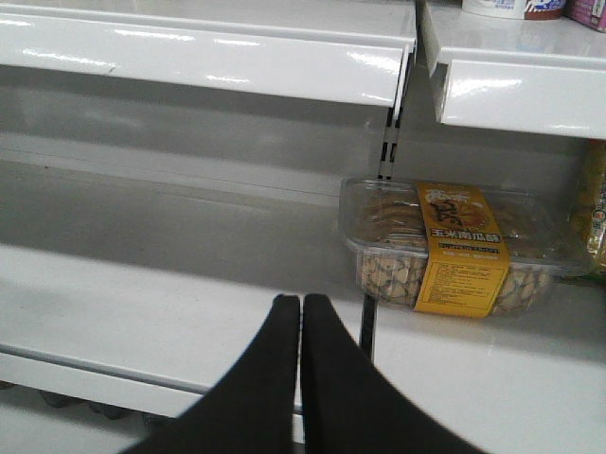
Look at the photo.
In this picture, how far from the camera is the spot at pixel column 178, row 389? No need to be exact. 41 centimeters
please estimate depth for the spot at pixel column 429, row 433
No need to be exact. 6 centimeters
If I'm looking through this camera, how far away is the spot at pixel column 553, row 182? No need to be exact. 60 centimeters
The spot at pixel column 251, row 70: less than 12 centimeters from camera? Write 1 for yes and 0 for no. 0
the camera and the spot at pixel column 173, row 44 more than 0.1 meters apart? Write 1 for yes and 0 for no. 1
